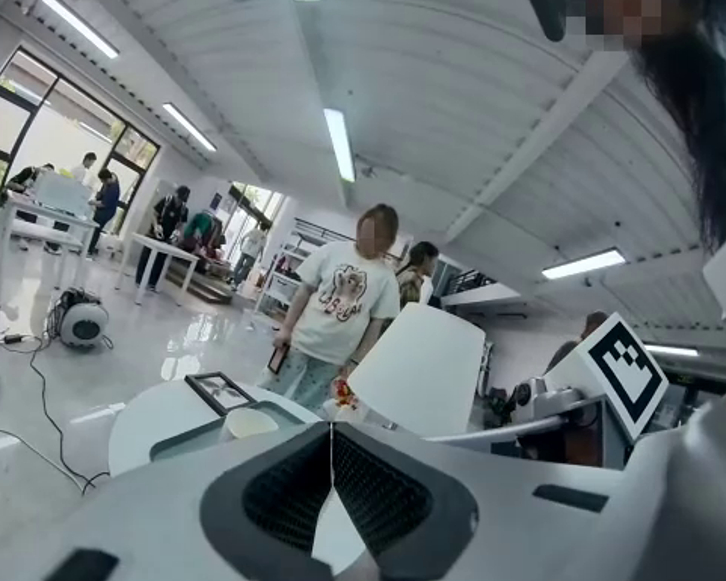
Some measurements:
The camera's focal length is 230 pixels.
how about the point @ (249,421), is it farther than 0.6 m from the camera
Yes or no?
No
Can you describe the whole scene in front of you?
You are in a bright, white-walled indoor space with a glossy floor, a sloped ceiling and large windows on the left. A person in a printed white T-shirt stands near a round white table holding a dark frame and a tray, with a large white lampshade-like object close by. Several other people are gathered around white tables in the background, and your gripper fills the bottom of the view.
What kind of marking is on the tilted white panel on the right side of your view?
A black-and-white square fiducial marker
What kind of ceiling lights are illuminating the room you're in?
Long white tube-style lights
